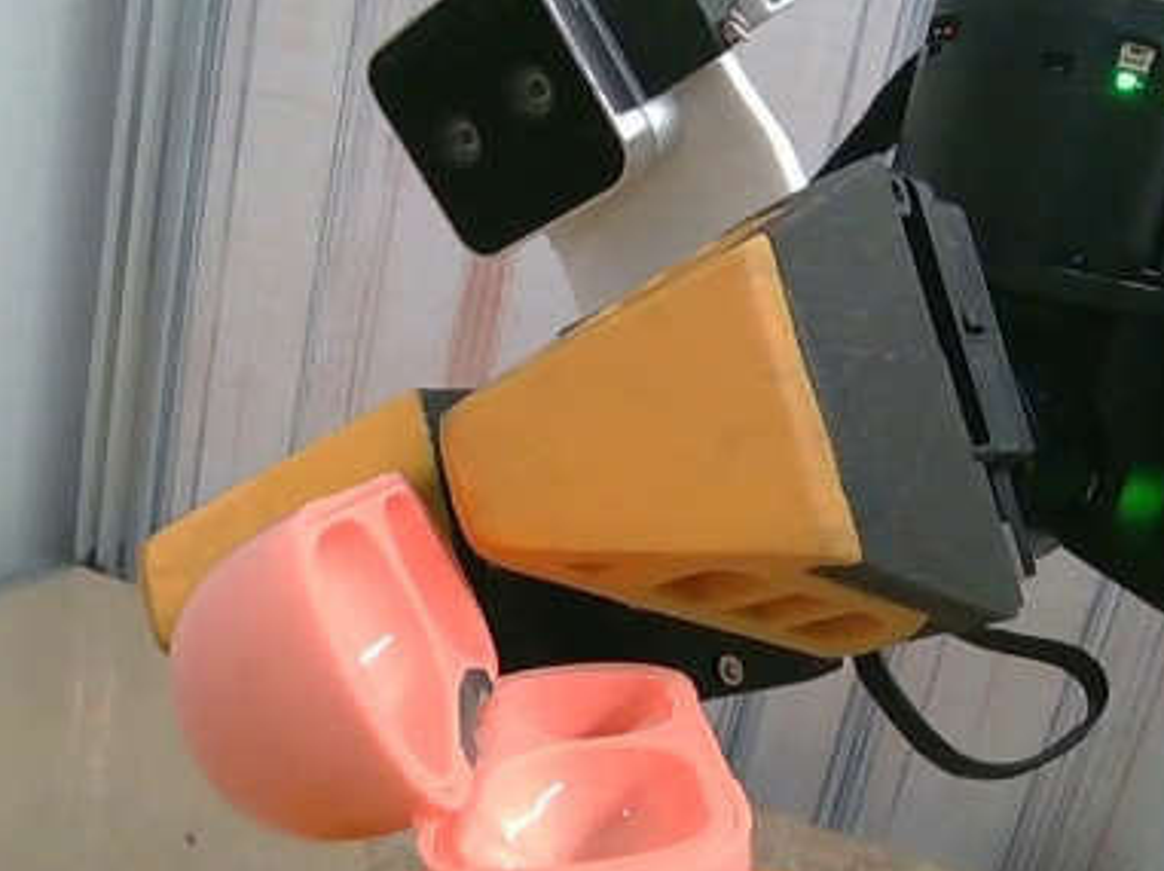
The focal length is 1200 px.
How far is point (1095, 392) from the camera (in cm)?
26.0
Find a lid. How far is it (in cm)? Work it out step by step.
Pixel: (331, 655)
Edge pixels: (267, 533), (404, 827)
Size in the image = √((404 − 267)² + (827 − 533)²) = 324 px
True size ≈ 2.1 cm
Distance from the camera = focal length × true size / size in the image = 1200 × 2.1 / 324 = 7.8 cm
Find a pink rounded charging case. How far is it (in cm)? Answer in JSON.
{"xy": [588, 869], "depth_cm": 6.9}
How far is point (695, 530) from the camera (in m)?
0.12
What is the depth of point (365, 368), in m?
0.80
